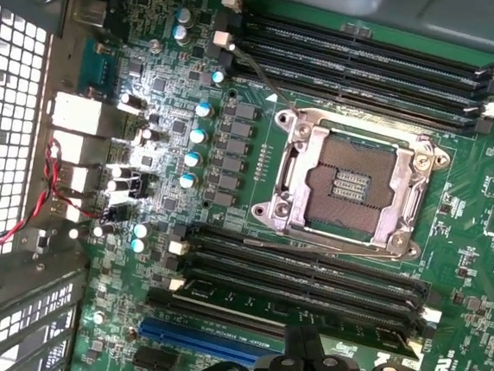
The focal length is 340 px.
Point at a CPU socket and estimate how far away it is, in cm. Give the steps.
Pixel: (354, 176)
Opposite edges: (279, 170), (419, 206)
Size in pixels = √((419 - 279)² + (206 - 170)²) = 145 px
True size ≈ 8.3 cm
Distance = focal length × true size / size in pixels = 340 × 8.3 / 145 = 19.5 cm
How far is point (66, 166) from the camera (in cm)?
19.1
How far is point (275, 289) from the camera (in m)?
0.207
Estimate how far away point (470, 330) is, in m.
0.206
